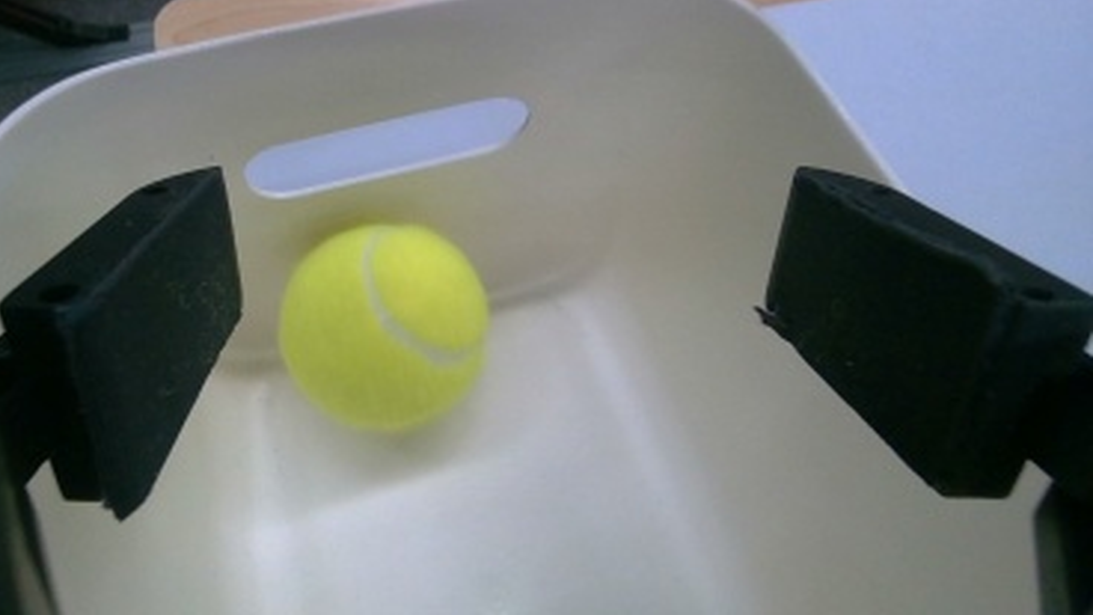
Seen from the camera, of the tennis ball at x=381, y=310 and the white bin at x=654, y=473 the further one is the white bin.
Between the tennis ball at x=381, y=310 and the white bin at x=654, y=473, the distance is 4.8 inches.
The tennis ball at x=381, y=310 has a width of 2.7 inches.
